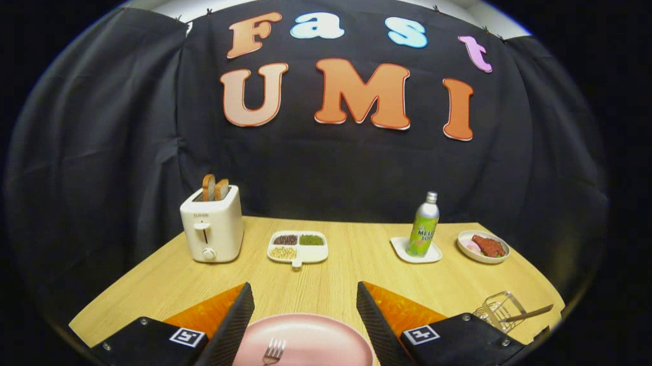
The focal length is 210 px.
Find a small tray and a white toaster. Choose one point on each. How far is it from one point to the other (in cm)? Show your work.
Small tray: at (310, 254), depth: about 51.5 cm
White toaster: at (213, 217), depth: about 42.9 cm
Offset in the image plane: about 24.2 cm
Depth offset = 51.5 - 42.9 = 8.6 cm
Distance = sqrt(offset in the image plane^2 + depth offset^2) = sqrt(24.2^2 + 8.6^2) = 25.7 cm
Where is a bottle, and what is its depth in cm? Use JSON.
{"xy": [426, 219], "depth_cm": 45.8}
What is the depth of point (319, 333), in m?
0.273
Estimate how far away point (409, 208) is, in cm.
78.0
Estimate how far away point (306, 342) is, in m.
0.253
